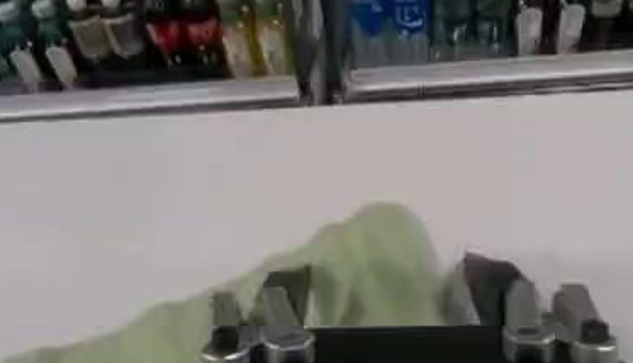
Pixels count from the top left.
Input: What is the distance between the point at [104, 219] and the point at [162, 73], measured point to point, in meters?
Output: 0.925 m
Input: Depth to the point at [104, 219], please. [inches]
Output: 11.3 in
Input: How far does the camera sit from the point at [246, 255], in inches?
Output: 10.0 in
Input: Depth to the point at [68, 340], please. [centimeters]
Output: 23.5 cm
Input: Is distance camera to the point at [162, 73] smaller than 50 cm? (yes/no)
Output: No
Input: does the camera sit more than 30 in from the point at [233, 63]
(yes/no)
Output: Yes
